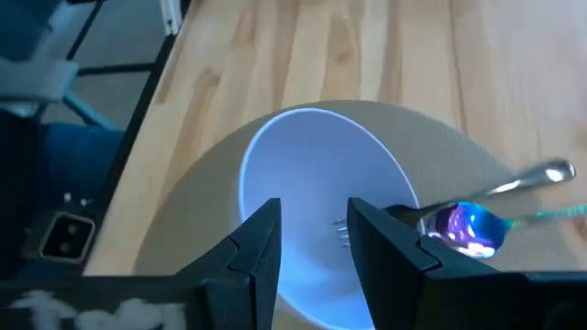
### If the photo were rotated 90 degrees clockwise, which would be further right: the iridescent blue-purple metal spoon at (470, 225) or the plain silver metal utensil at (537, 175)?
The plain silver metal utensil.

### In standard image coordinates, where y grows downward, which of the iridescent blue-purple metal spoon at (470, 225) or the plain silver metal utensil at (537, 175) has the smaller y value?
The plain silver metal utensil.

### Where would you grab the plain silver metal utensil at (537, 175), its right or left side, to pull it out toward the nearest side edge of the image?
Right.

